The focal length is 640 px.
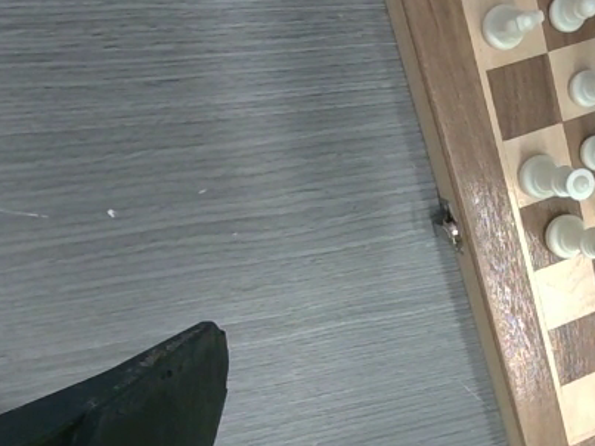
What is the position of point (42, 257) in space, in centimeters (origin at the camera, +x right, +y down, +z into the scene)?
(-9.9, 1.4, 27.7)

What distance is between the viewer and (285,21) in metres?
0.274

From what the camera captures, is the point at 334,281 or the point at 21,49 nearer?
the point at 21,49

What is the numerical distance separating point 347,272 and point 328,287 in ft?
0.036

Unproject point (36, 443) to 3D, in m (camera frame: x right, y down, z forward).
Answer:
(-0.032, 0.027, 0.085)

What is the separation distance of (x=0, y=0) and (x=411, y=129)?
6.46 inches

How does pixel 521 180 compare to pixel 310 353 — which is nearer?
pixel 521 180

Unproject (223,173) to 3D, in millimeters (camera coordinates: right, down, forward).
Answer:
(-29, -20, 281)

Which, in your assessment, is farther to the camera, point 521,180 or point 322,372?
point 322,372

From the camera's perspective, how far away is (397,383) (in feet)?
0.998

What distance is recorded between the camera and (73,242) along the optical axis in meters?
0.278

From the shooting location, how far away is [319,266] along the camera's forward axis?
0.955 ft

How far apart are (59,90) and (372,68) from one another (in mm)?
124

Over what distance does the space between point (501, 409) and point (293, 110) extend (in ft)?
0.583

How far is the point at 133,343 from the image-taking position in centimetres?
28.6

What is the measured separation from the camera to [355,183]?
0.944ft

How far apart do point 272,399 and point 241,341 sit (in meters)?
0.032

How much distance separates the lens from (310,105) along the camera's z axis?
28.0 cm

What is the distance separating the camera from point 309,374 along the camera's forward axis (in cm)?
29.8

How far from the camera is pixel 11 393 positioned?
28.3 cm

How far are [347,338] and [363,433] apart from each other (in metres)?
0.050
